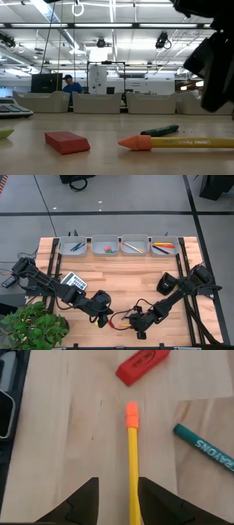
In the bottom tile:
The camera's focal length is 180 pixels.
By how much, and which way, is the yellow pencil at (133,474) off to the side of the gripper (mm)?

12 millimeters right

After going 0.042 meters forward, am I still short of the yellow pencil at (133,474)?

No

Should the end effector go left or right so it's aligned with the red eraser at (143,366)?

Right

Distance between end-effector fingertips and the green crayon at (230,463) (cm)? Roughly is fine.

8 centimeters

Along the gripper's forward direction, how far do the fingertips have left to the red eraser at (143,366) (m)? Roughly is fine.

0.09 meters

